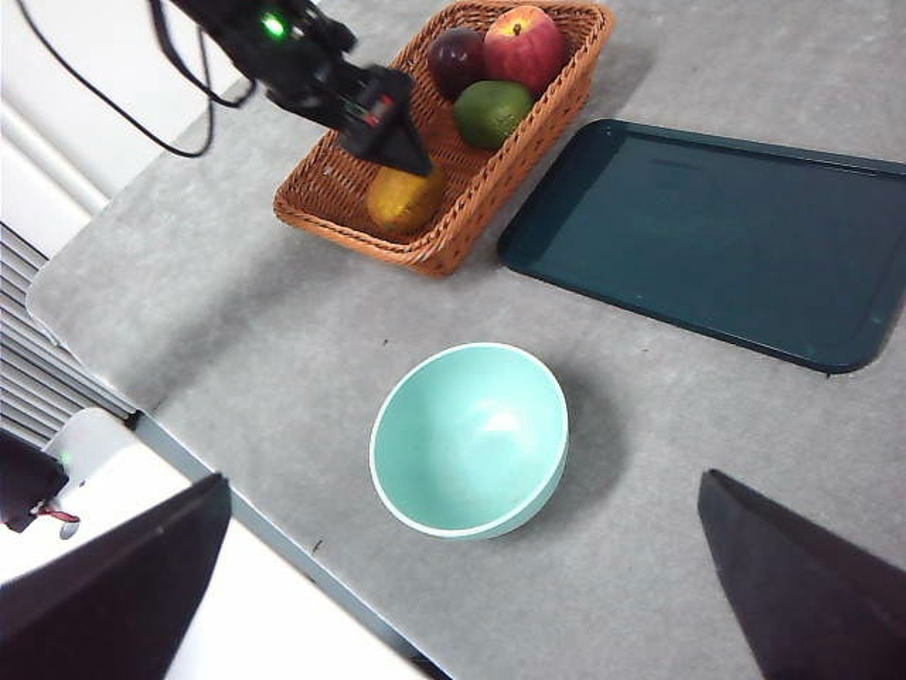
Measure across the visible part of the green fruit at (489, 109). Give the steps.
True span ~ 5.8 cm
Opposite edges: (465, 140), (511, 83)
Span in the image = sqrt((511 - 465)**2 + (140 - 83)**2) = 73 px
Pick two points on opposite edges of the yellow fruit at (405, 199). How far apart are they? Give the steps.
True span ~ 6.4 cm
Opposite edges: (364, 205), (441, 195)
Span in the image = sqrt((441 - 364)**2 + (205 - 195)**2) = 78 px
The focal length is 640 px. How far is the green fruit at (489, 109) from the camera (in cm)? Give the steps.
Depth = focal length * true span / span in the image = 640 * 5.8 / 73 = 50.8 cm
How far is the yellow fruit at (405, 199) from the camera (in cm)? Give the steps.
Depth = focal length * true span / span in the image = 640 * 6.4 / 78 = 52.5 cm
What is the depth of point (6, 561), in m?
0.498
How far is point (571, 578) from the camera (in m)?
0.355
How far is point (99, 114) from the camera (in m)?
1.312
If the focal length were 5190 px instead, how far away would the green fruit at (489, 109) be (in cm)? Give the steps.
Depth = focal length * true span / span in the image = 5190 * 5.8 / 73 = 412.4 cm
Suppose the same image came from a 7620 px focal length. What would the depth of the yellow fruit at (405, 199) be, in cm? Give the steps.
Depth = focal length * true span / span in the image = 7620 * 6.4 / 78 = 625.2 cm
